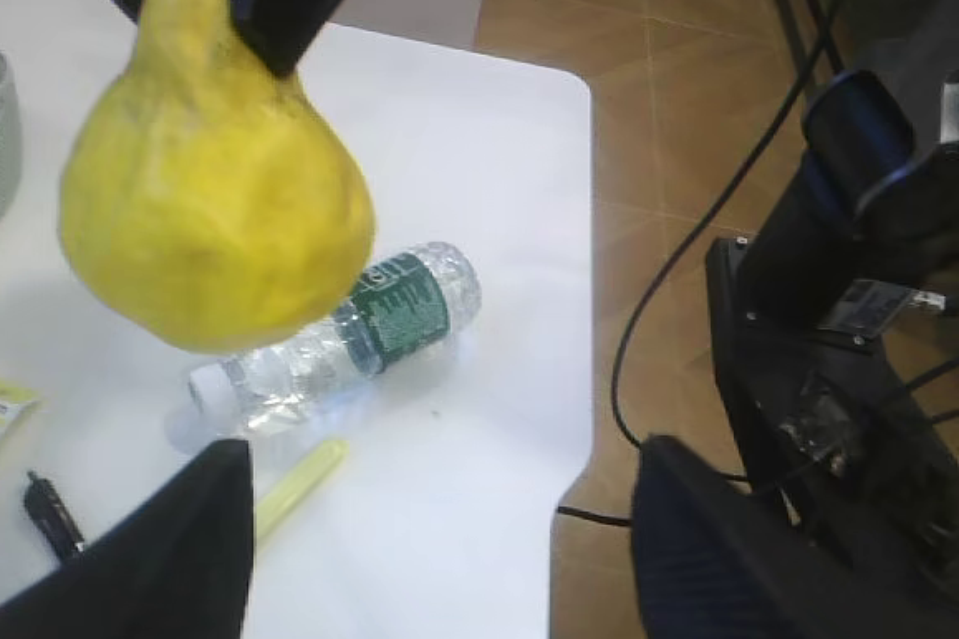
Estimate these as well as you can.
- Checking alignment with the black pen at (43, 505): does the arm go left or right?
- left
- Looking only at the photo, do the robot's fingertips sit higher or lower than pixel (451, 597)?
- higher
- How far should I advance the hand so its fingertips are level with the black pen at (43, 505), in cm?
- 23.8 centimetres
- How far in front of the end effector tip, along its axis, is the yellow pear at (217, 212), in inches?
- 1.6 inches
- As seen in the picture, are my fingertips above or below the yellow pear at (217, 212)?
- below
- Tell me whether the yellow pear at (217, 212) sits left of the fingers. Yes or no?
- yes
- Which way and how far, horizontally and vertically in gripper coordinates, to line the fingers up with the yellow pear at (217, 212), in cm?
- 4.1 centimetres to the left, 3.1 centimetres up
